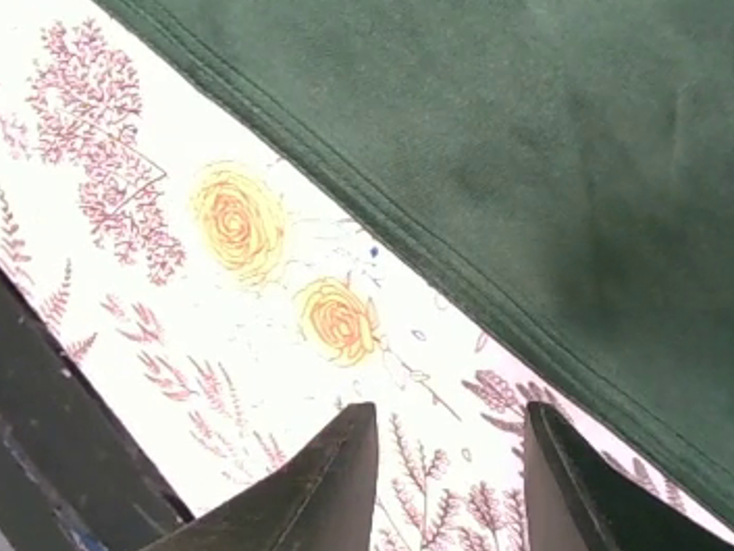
- Quick one: pixel [304, 339] nearer the lens than pixel [637, 335]? (yes/no)
- No.
- Please report the distance between the lens and pixel [483, 211].
- 196mm.
- Please report the distance between the lens and pixel [437, 123].
- 196mm.
- I need to know: is pixel [181, 539] over 40mm from the camera? (yes/no)
- Yes.
- What is the depth value of pixel [504, 518]?
- 221mm.
- Find the real distance, not the image one, between pixel [483, 211] and pixel [171, 468].
- 168mm.
- Can you estimate how far pixel [637, 335] is from pixel [504, 518]?
- 71mm.
